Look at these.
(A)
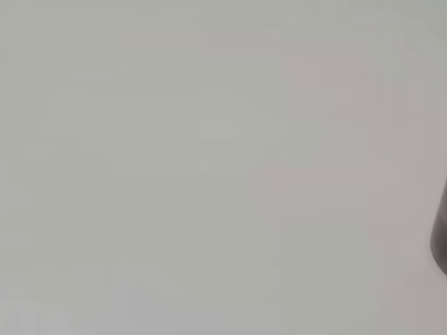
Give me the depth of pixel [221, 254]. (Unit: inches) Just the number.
18.0
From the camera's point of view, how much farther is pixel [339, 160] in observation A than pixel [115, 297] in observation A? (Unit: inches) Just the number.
3.0
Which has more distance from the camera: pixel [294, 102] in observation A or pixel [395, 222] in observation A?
pixel [294, 102] in observation A
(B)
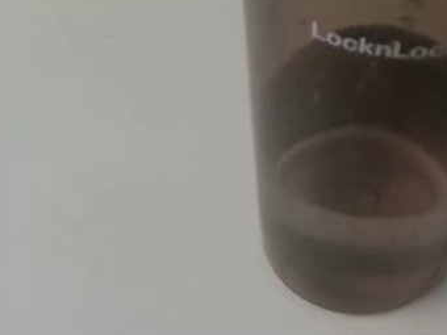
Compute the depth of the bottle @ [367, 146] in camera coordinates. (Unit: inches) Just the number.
7.0
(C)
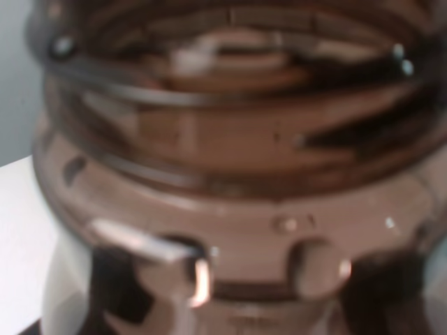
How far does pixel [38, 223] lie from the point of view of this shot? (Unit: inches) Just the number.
11.6
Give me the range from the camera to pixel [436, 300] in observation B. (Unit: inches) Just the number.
10.0
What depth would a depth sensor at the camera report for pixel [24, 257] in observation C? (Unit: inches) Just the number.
10.8
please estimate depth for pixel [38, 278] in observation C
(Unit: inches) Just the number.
10.3
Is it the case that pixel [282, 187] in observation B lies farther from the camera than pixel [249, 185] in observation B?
No.
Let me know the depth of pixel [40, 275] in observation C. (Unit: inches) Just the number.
10.4
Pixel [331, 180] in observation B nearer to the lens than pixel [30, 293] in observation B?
Yes.
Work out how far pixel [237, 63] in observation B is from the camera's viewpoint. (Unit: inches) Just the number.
12.5
